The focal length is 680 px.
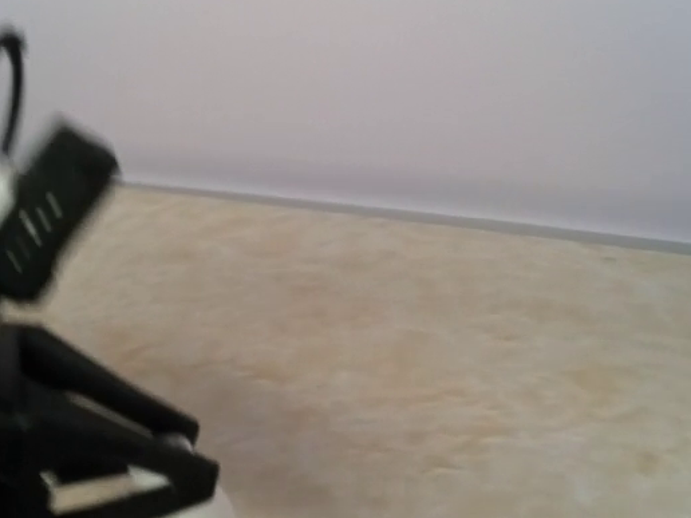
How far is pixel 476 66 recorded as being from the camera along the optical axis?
0.574 m

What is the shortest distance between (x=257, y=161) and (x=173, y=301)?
7.64 inches

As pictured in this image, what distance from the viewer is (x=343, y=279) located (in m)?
0.582

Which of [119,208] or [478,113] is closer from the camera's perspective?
[478,113]

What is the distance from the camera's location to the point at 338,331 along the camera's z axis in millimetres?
533

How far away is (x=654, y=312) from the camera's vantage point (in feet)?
1.746

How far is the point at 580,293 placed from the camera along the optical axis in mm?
554

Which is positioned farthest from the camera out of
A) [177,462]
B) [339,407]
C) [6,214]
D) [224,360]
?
[224,360]

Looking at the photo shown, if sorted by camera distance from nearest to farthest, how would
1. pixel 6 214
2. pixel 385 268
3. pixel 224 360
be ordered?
pixel 6 214 → pixel 224 360 → pixel 385 268

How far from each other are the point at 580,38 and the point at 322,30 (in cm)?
22.4

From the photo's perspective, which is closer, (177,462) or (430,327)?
(177,462)

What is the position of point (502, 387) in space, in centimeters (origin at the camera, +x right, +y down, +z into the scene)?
(11.3, 9.2, 48.1)

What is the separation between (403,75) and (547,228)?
0.198 metres

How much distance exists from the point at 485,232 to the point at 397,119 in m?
0.132

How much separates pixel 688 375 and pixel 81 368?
42.8 centimetres

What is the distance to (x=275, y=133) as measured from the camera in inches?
26.23

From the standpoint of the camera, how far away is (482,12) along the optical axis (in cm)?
54.4

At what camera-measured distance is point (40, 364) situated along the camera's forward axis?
0.233 metres

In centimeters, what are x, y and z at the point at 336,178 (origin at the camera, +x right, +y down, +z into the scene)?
(-0.9, -8.0, 68.1)

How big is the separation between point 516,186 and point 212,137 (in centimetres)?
30.8

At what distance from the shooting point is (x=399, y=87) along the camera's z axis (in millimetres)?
604

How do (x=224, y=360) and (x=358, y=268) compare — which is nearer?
(x=224, y=360)

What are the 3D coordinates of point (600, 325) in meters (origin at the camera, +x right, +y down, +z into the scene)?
(0.202, 0.053, 0.523)
